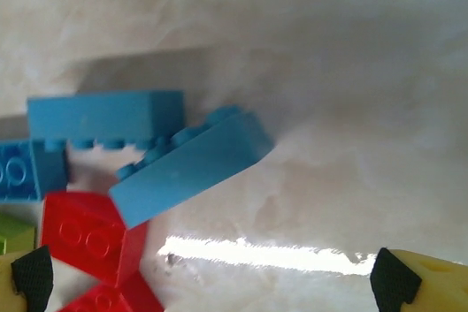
(1) If the image is given a quarter turn counterclockwise, would the blue lego near <114, 119> end up below or above the studs-up blue brick near <203, 155>?
1: below
2: above
Solution: 1
(2) Dragging the mouse pointer from the studs-up blue brick near <203, 155> to the blue lego near <114, 119> in this image, which way would it move, right or left?
1: right
2: left
Solution: 2
